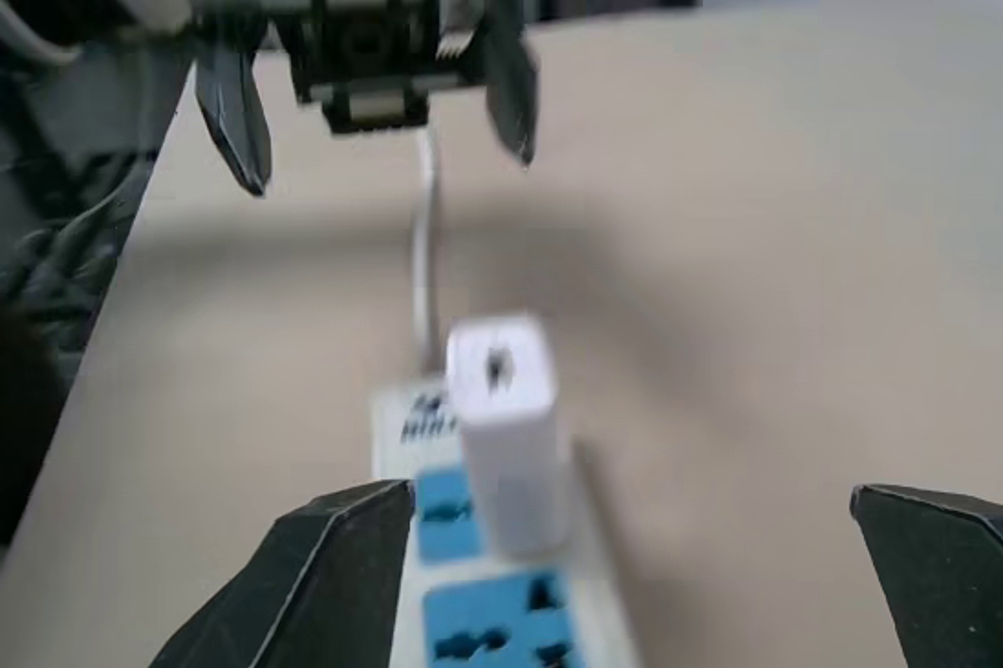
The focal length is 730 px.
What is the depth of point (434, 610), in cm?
17.6
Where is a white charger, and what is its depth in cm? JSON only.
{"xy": [502, 377], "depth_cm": 16.7}
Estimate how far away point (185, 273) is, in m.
0.343
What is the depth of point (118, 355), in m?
0.296
